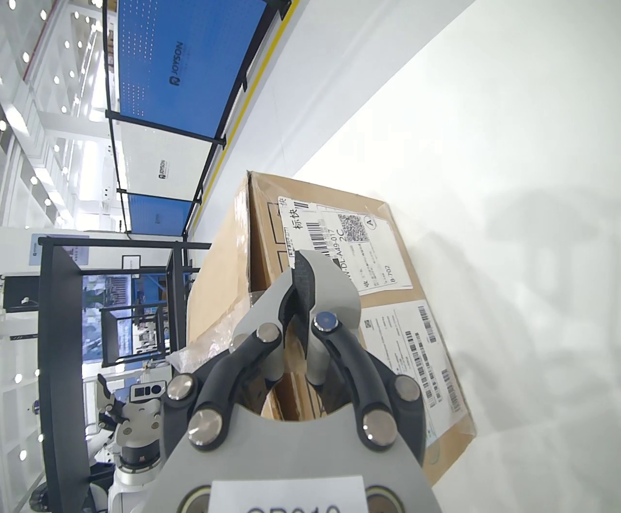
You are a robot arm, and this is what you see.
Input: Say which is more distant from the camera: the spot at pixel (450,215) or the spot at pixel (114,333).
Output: The spot at pixel (114,333) sits farther back.
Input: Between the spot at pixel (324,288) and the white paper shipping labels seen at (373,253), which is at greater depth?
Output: The white paper shipping labels seen at (373,253) is the more distant one.
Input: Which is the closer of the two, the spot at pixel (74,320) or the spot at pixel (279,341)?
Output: The spot at pixel (279,341) is the nearer one.
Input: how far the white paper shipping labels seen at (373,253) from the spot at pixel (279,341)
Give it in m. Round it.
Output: The distance is about 0.14m.
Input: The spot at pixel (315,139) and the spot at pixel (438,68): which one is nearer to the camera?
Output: the spot at pixel (438,68)
